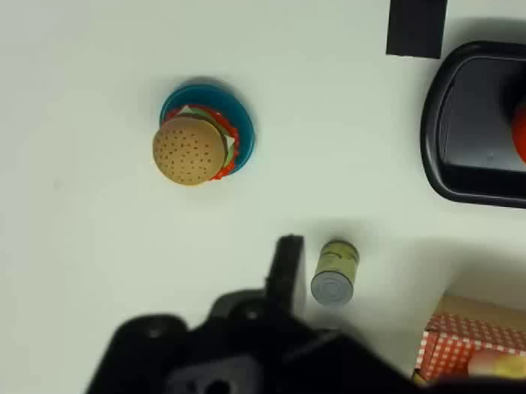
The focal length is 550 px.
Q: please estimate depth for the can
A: The can sits about 55 cm away.
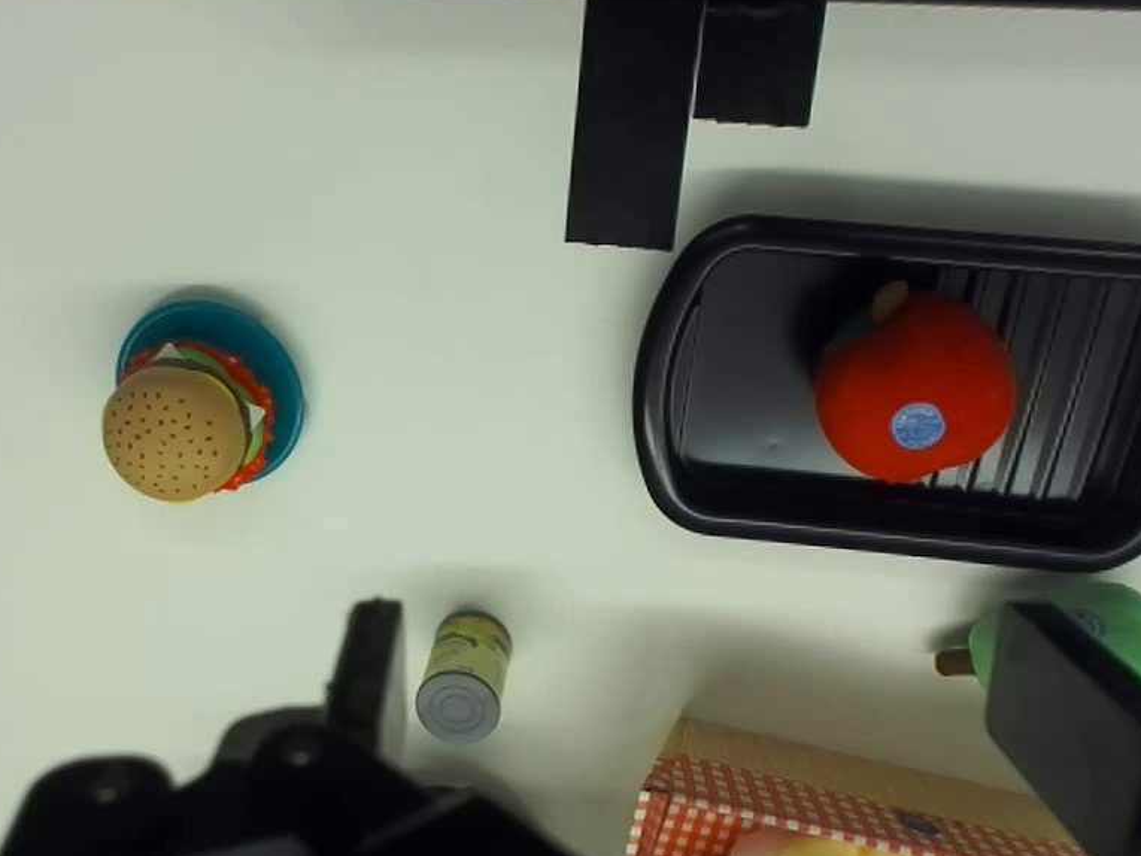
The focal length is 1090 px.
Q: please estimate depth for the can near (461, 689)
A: The can near (461, 689) sits about 55 cm away.
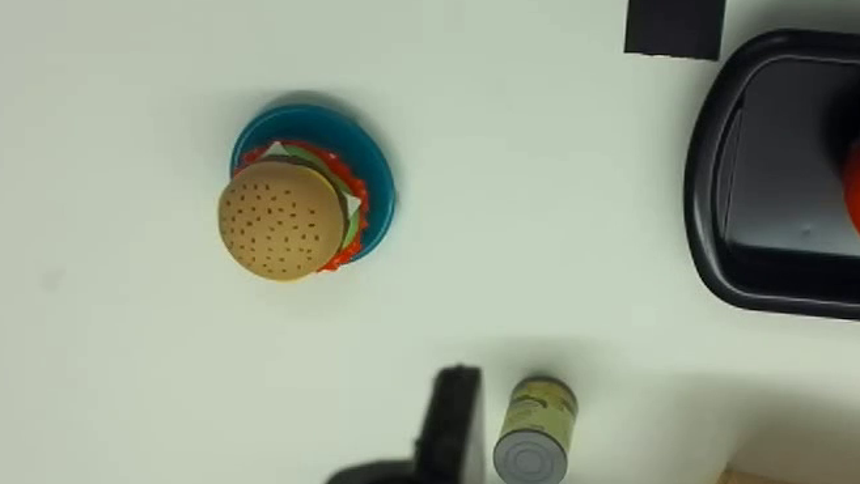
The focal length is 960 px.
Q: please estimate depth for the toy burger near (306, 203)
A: The toy burger near (306, 203) sits about 51 cm away.
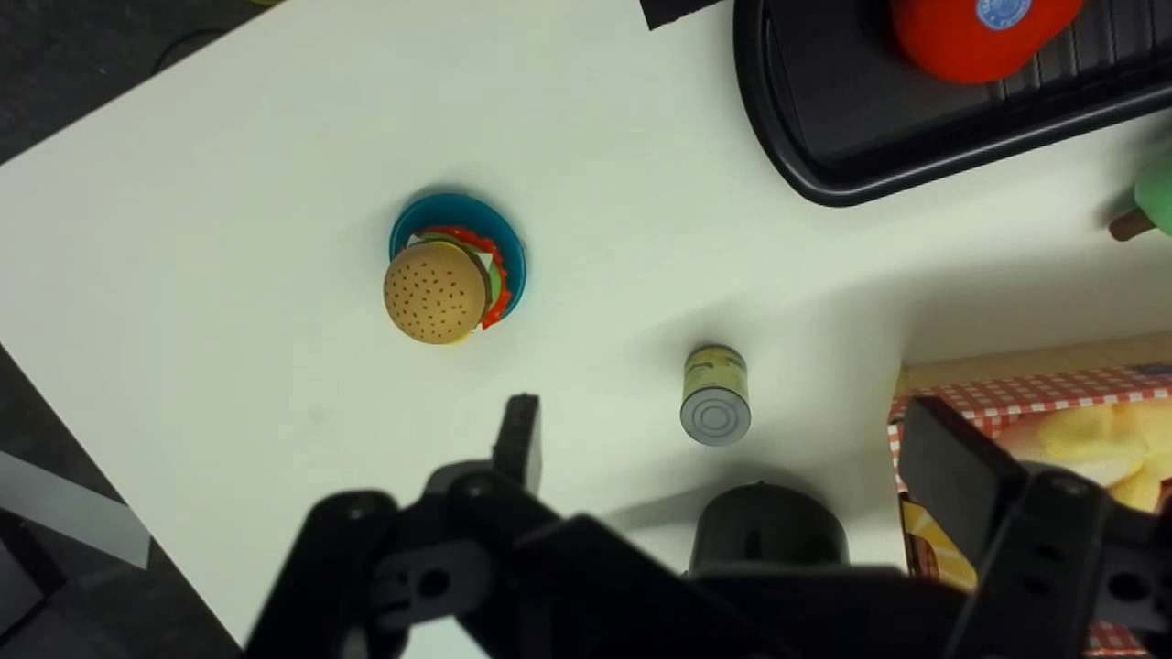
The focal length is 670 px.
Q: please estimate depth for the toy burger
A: The toy burger sits about 41 cm away.
